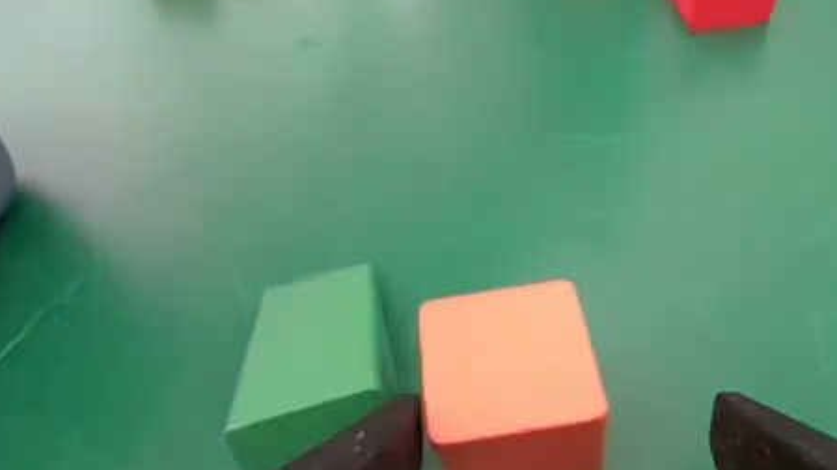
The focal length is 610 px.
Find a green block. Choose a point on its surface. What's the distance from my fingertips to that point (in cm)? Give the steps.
Where the fingertips would meet: at (562, 430), depth ≈ 11.0 cm
Green block: at (306, 366), depth ≈ 11.9 cm
Forward = object depth − fingertip depth = 11.9 − 11.0 = 0.9 cm
Right of the fingertips ≈ -5.0 cm
Down from the fingertips ≈ -1.1 cm
Distance = √(forward² + right² + down²) = √(0.9² + (-5.0)² + (-1.1)²) = 5.2 cm
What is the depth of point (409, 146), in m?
0.20
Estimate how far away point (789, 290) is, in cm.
15.0
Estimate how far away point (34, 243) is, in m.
0.18
